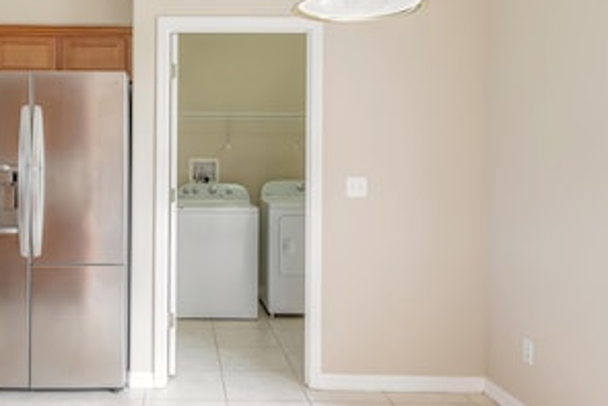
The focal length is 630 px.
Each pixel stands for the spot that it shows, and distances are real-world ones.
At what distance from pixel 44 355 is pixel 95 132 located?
48.4 inches

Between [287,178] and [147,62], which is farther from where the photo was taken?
[287,178]

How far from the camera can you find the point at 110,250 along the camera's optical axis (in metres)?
3.28

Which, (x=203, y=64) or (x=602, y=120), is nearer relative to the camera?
(x=602, y=120)

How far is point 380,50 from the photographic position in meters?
3.54

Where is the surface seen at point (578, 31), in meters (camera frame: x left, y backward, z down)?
(-1.11, -2.84, -0.73)

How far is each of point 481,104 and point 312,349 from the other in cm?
164

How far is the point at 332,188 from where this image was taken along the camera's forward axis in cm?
357

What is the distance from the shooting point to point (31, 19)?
3.70m

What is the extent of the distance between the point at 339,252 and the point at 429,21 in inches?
53.4

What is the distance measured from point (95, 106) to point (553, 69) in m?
2.19

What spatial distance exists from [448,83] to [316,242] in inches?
44.5

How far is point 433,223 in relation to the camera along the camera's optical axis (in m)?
3.68

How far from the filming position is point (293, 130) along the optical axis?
5614 mm

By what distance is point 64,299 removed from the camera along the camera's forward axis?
327cm

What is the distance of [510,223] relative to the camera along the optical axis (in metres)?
3.47

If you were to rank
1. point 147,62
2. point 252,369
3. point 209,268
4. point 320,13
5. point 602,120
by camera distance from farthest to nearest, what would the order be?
point 209,268 > point 252,369 > point 147,62 > point 602,120 > point 320,13

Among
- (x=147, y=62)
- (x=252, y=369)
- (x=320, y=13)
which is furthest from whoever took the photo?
(x=252, y=369)

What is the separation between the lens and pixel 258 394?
3523mm

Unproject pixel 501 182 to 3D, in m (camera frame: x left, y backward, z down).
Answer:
(-0.99, -3.53, -0.12)

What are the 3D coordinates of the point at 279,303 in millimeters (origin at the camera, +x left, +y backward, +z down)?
(224, -5106, 783)

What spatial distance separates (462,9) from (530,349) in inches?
70.0
